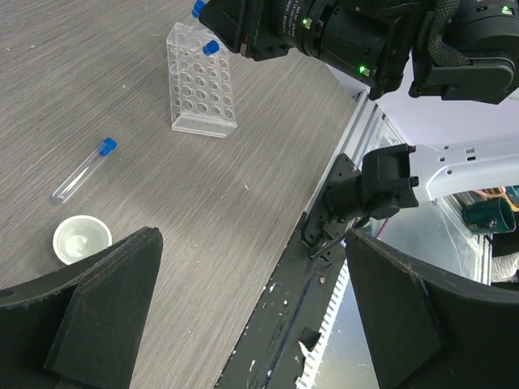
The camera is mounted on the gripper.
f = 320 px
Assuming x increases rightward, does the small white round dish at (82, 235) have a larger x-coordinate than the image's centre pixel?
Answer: no
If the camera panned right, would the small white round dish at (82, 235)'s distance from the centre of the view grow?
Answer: yes
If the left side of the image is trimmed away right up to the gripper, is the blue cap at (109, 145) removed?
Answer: yes
